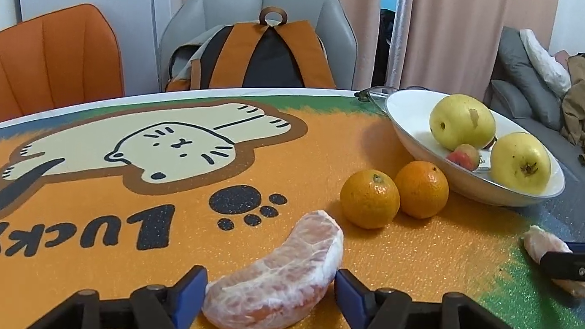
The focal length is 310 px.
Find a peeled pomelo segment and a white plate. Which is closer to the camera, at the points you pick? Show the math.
Peeled pomelo segment: pixel (269, 295), depth ≈ 12.9 cm
White plate: pixel (409, 109), depth ≈ 30.4 cm
Depths: 12.9 < 30.4
Closer: peeled pomelo segment
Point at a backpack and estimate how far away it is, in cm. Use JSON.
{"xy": [264, 53], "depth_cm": 60.3}
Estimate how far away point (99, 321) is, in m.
0.074
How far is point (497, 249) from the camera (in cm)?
18.7
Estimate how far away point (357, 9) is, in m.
1.248
